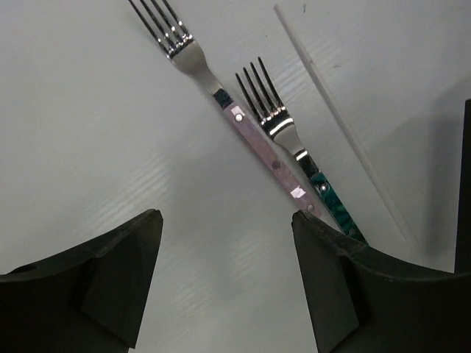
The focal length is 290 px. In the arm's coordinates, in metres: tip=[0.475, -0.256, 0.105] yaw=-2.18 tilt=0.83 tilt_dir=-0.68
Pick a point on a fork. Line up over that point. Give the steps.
Fork: pixel (275, 120)
Going straight down, the gripper lands at: (222, 194)
Offset right in the picture ≈ 0.042 m
Offset up in the picture ≈ 0.057 m
Picture right, in the arm's axes = (cos(yaw), sin(yaw)) = (cos(-2.18), sin(-2.18)) = (-0.572, -0.820)
Picture up, in the arm's axes = (-sin(yaw), cos(yaw)) = (0.820, -0.572)
Move = offset right * picture right + offset up * picture up = 0.042 * (-0.572, -0.820) + 0.057 * (0.820, -0.572) = (0.023, -0.067) m
New position = tip + move = (0.475, -0.256) + (0.023, -0.067) = (0.498, -0.323) m
Length of the move = sqrt(0.023^2 + (-0.067)^2) = 0.071 m
Already lined up (within 0.02 m)? 0.071 >= 0.02, so no
